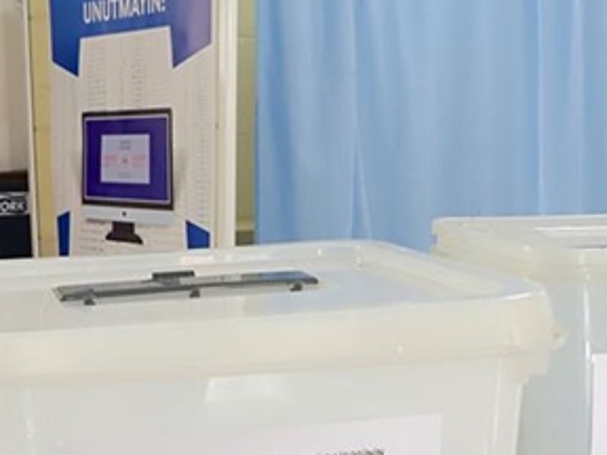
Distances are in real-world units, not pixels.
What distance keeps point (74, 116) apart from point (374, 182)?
600 mm

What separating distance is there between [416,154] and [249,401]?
154 cm

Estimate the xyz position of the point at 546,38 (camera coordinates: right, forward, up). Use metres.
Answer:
(0.51, 2.36, 0.39)

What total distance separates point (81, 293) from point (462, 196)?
155 centimetres

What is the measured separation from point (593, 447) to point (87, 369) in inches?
15.5

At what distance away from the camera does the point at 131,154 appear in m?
2.07

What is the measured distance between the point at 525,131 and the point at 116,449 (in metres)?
1.81

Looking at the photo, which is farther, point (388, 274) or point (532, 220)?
point (532, 220)

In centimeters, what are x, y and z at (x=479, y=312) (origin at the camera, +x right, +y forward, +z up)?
(11, 70, -5)

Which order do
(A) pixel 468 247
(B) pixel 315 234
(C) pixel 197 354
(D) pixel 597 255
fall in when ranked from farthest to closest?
(B) pixel 315 234 → (A) pixel 468 247 → (D) pixel 597 255 → (C) pixel 197 354

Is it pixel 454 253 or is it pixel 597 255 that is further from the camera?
pixel 454 253

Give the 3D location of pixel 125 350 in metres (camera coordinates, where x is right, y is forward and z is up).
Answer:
(-0.10, 0.64, -0.07)

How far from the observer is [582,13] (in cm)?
241

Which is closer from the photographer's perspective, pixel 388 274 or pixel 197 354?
pixel 197 354

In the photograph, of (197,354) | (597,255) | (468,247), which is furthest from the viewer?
(468,247)

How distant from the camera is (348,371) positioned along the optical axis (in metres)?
0.68

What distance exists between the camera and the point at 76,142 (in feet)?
7.33

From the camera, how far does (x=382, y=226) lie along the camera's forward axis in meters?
2.14

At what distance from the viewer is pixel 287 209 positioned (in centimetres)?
201

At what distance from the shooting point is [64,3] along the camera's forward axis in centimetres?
226

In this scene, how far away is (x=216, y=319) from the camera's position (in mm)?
659

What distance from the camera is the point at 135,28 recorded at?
2034 mm

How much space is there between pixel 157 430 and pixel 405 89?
5.11 ft
